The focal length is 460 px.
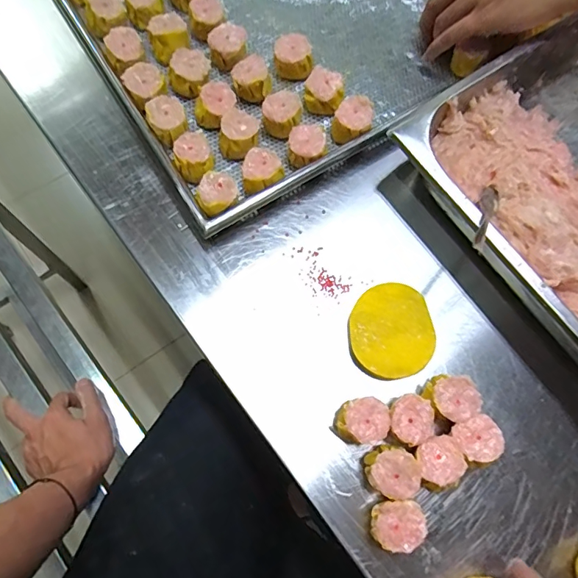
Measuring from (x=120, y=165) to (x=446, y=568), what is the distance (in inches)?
17.78

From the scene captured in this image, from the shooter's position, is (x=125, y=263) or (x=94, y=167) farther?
(x=125, y=263)

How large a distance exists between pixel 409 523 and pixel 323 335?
0.161 meters

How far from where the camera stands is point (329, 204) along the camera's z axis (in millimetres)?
452

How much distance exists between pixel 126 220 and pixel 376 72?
0.997ft

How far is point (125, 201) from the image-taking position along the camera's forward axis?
43.7 centimetres

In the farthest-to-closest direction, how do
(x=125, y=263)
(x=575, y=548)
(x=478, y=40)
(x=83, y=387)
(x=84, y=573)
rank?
(x=125, y=263) > (x=83, y=387) > (x=478, y=40) > (x=84, y=573) > (x=575, y=548)

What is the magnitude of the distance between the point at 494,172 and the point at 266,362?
268 mm

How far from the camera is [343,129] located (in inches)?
17.15

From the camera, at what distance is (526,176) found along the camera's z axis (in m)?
0.410

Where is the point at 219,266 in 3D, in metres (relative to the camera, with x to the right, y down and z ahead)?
(-0.064, -0.021, 0.424)

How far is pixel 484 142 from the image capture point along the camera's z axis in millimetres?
431

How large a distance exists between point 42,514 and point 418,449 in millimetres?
327

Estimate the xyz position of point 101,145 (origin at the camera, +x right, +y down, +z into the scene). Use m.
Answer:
(-0.186, -0.143, 0.460)

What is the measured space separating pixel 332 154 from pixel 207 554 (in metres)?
0.397

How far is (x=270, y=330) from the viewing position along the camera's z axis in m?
0.414

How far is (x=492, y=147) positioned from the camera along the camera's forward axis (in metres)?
0.429

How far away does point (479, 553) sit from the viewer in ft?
1.194

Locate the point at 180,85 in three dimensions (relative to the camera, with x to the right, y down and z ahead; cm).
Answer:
(-10.7, -20.0, 45.6)

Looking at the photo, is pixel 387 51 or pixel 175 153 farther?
pixel 387 51

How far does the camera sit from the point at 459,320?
420 millimetres

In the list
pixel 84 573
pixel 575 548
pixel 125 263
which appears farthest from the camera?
pixel 125 263

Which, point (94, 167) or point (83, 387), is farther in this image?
point (83, 387)
